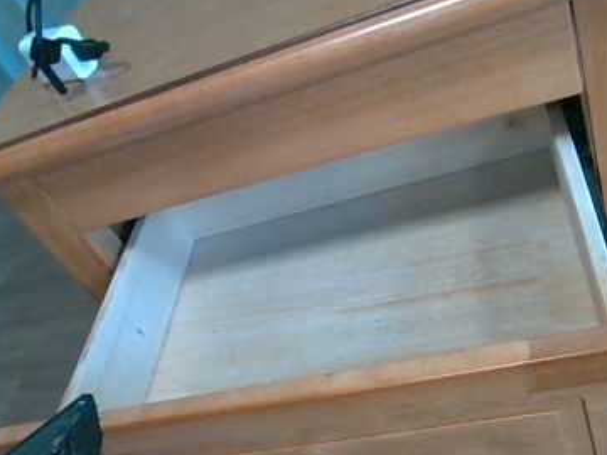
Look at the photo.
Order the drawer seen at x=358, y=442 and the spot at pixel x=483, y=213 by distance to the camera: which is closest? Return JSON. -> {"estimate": "drawer seen at x=358, y=442"}
